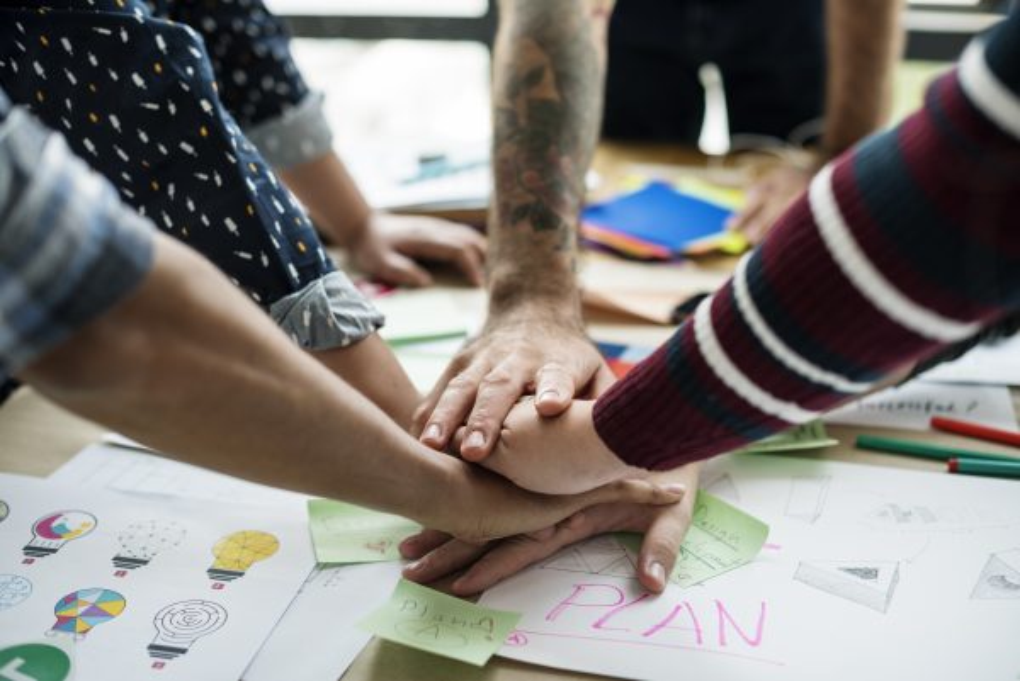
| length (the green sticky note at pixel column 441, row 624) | 8.0 cm |
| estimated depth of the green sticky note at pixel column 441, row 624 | 80.1 cm |
